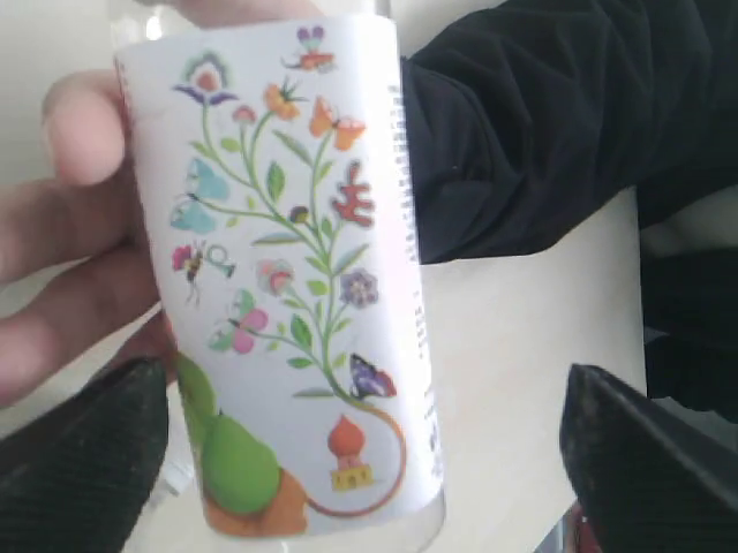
Point (532,362) and the floral-label bottle near (301,265): distance, in millimeters? Use a full sentence.

The direct distance between point (532,362) and the floral-label bottle near (301,265) works out to 387 millimetres.

What's the depth to the floral-label bottle near (301,265), in millimeters? Use a full sentence.

The depth of the floral-label bottle near (301,265) is 109 millimetres.

Estimate depth: point (204,166). (in millimeters) Use a full sentence.

The depth of point (204,166) is 106 millimetres.

Next, the distance between point (204,166) and point (494,90). (in millimeters) Use a full sentence.

A straight line from point (204,166) to point (494,90) would be 199 millimetres long.

i need the depth for point (272,239)
(in millimeters) Use a full sentence.

The distance from the camera to point (272,239) is 108 millimetres.

Is point (178,150) less than 80 millimetres from the camera? Reply YES or NO.

NO

